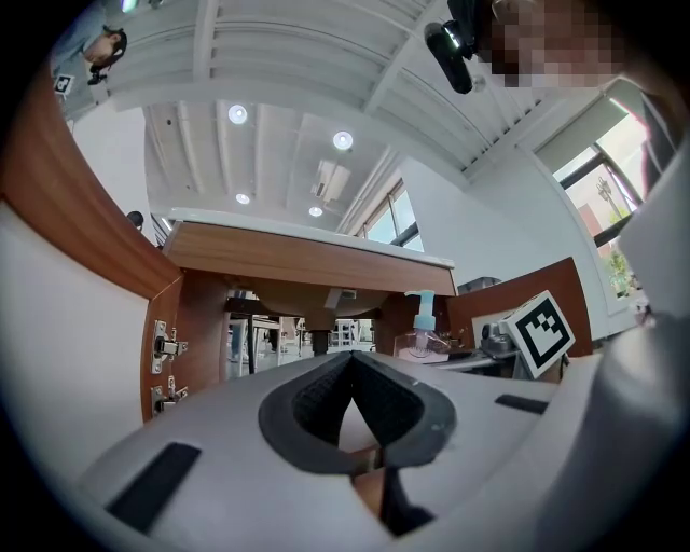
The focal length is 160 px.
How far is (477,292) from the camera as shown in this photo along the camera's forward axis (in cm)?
28.0

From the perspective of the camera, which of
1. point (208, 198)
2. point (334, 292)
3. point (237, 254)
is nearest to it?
point (237, 254)

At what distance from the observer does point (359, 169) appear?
15.778 ft

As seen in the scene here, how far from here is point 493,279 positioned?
1.368 meters

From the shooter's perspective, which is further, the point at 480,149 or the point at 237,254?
the point at 480,149

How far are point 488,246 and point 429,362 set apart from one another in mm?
2514

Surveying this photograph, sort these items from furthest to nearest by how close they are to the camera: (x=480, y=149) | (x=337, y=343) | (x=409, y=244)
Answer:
(x=337, y=343), (x=409, y=244), (x=480, y=149)

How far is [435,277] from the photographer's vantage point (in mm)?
339

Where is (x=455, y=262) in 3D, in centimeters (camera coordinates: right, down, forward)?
(170.4, -15.9, 231.0)

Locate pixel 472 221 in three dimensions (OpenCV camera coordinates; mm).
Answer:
(1889, -771, 2057)

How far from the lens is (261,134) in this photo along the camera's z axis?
3.809 metres

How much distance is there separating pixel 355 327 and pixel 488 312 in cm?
524.1

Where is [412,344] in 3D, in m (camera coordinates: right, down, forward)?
(0.083, 0.092, 0.191)

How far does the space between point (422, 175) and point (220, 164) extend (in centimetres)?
675.4

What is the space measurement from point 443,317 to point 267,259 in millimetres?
406

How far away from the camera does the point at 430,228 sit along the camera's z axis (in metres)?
2.836

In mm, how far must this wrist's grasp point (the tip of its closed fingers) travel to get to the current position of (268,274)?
155

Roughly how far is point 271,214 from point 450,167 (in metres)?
7.157

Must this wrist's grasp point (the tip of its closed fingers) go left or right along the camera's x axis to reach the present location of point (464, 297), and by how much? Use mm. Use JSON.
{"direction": "right", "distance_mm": 242}

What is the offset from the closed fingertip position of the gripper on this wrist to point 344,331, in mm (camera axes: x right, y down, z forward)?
(-98, 1682, 4525)

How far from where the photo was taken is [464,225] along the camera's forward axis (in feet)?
7.196

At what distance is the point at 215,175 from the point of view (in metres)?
4.793

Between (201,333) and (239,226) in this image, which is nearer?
(239,226)

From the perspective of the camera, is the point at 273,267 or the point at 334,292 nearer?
the point at 273,267

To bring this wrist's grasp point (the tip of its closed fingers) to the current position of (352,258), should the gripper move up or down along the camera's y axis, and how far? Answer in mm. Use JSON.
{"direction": "up", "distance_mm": 77}

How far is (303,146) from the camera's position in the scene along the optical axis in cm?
430.3

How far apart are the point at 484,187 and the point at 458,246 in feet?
3.294
